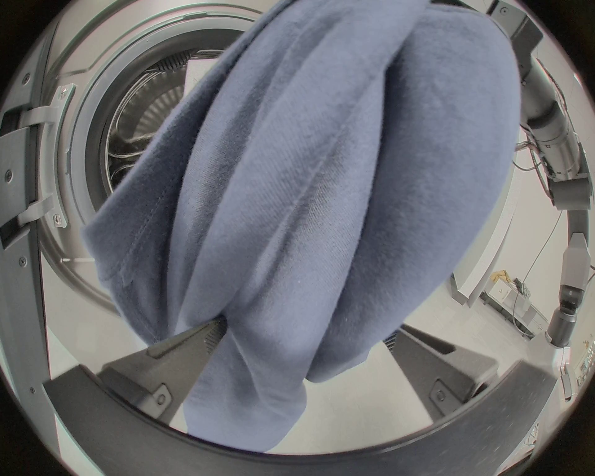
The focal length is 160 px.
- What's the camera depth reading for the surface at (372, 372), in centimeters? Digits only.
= 41.8
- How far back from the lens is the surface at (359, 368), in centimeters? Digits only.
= 42.8
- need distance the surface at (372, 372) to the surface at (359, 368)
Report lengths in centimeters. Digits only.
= 5.1
